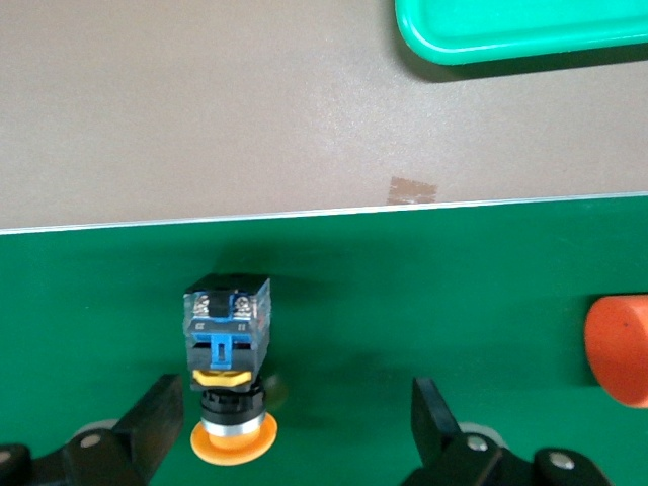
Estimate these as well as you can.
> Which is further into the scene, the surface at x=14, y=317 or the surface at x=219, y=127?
The surface at x=219, y=127
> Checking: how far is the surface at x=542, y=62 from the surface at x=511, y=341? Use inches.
6.6 in
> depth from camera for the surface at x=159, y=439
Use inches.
5.1 in
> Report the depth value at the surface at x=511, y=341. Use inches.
7.3 in
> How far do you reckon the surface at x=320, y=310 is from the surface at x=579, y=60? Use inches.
8.4 in
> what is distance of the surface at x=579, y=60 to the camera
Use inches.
9.1 in
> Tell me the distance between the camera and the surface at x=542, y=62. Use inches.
9.2 in
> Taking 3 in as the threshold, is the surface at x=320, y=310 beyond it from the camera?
Yes
